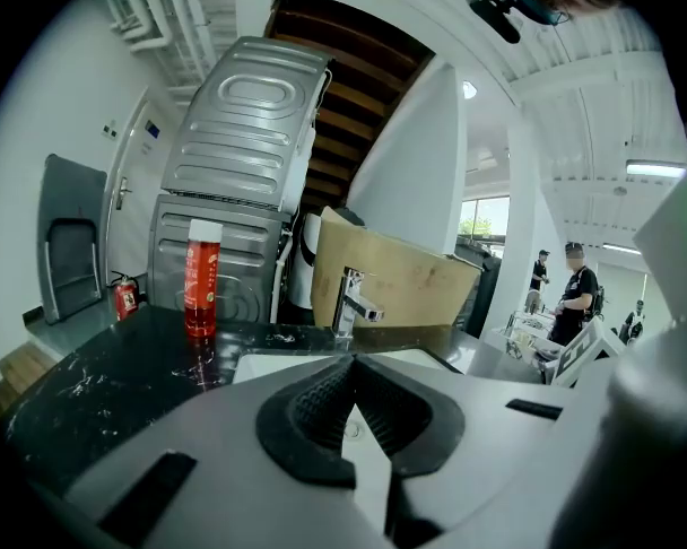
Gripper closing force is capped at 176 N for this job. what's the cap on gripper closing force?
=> The gripper closing force is capped at 176 N.
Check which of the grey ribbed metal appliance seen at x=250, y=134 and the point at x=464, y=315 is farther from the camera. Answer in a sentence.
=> I think the point at x=464, y=315.
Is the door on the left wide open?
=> No, the door on the left is shut.
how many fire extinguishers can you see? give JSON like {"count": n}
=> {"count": 1}
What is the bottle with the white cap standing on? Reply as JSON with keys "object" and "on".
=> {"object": "bottle with white cap", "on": "black countertop"}
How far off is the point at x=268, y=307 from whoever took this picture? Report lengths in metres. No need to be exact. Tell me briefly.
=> 0.62 meters from the camera.
